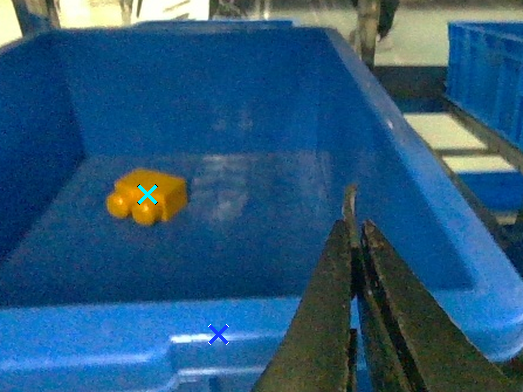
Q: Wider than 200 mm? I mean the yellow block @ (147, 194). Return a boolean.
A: false
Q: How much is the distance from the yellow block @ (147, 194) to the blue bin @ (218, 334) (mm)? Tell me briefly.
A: From the yellow block @ (147, 194) to the blue bin @ (218, 334) it is 380 mm.
